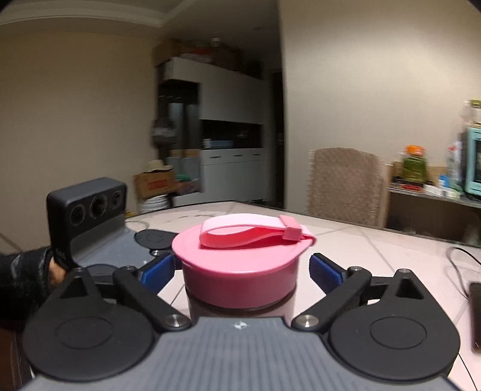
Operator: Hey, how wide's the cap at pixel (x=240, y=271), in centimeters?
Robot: 7.2 cm
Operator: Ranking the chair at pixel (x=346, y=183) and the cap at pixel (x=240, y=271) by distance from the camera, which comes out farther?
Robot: the chair
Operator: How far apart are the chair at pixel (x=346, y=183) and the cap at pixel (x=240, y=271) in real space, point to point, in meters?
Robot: 1.169 m
